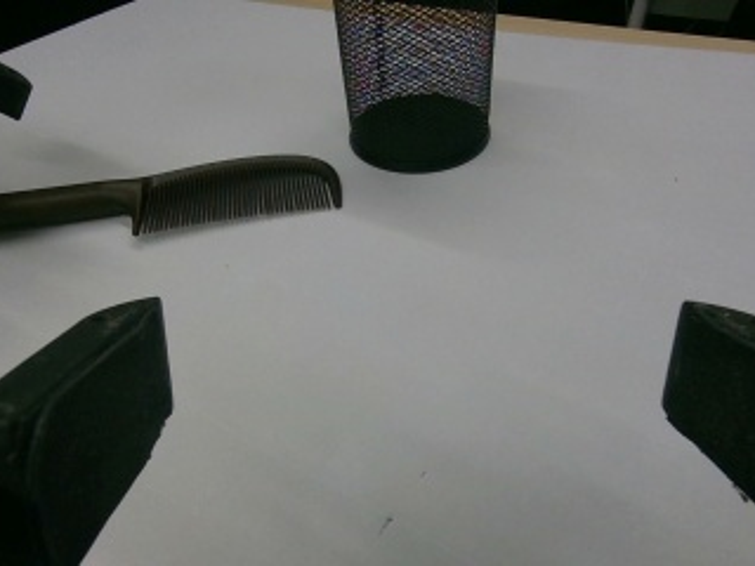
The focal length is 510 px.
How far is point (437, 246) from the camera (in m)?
0.237
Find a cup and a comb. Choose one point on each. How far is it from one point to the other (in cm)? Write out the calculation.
Cup: pixel (416, 43), depth ≈ 23.2 cm
Comb: pixel (267, 185), depth ≈ 27.6 cm
Difference in the image plane ≈ 9.4 cm
Depth difference = 27.6 - 23.2 = 4.4 cm
Distance = √(difference in the image plane² + depth difference²) = √(9.4² + 4.4²) = 10.4 cm
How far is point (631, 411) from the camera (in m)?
0.171
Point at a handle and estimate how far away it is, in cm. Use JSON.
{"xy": [62, 206], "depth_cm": 26.6}
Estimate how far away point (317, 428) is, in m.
0.177
